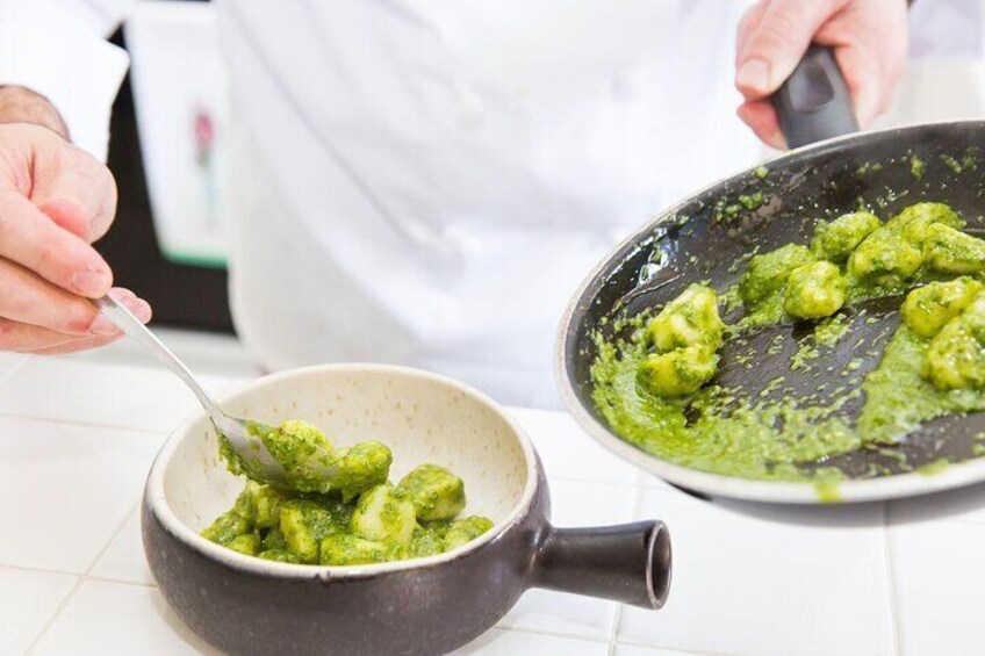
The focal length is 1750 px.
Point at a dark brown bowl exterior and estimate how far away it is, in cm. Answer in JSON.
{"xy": [347, 599], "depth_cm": 67.2}
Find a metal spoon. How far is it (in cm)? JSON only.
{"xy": [217, 417], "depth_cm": 76.0}
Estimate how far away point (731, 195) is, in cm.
78.7
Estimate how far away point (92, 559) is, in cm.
77.7
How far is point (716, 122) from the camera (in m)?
1.048
